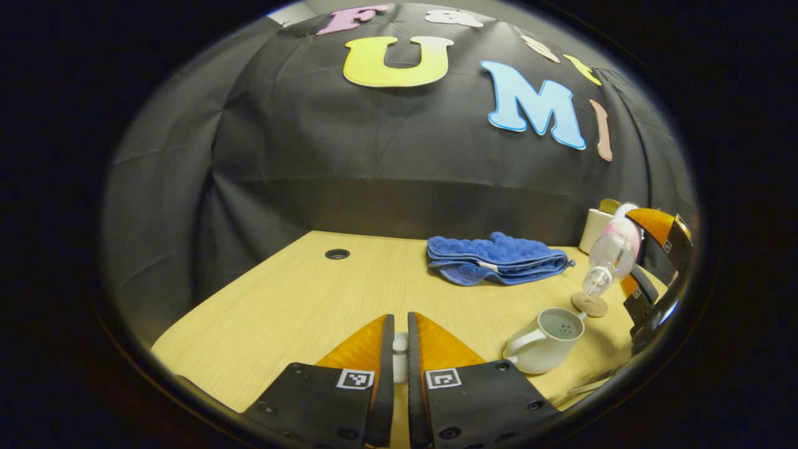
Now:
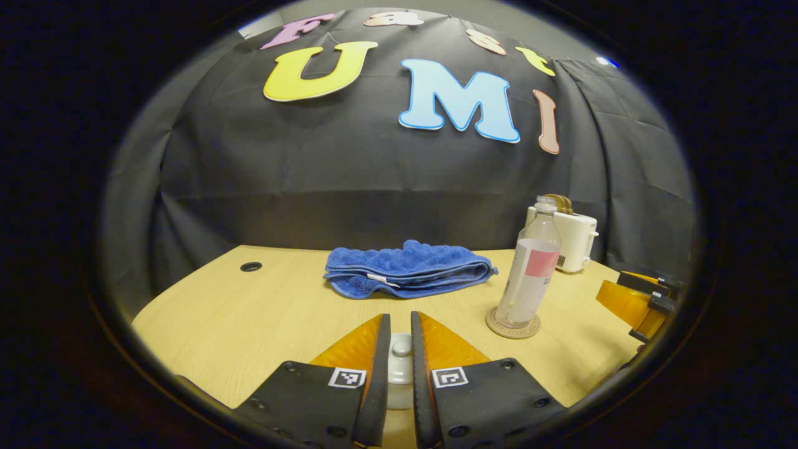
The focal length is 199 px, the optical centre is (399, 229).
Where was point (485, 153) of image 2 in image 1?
[559, 157]
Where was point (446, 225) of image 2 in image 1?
[525, 221]
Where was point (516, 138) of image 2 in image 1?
[583, 146]
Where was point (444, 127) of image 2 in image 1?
[527, 130]
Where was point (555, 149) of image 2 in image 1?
[609, 157]
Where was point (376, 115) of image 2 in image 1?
[465, 111]
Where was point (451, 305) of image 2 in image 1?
[543, 292]
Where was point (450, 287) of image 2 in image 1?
[539, 275]
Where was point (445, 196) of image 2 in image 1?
[527, 194]
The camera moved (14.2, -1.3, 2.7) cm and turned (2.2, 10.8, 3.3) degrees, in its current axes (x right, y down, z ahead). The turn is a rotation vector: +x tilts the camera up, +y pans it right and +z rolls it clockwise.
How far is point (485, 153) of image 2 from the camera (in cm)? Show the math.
Same point in image 1: (559, 157)
Lens distortion: too large to triangulate
Depth by eye ~ 50.5 cm
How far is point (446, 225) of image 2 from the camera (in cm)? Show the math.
Same point in image 1: (525, 221)
Lens distortion: too large to triangulate
Depth by eye ~ 55.4 cm
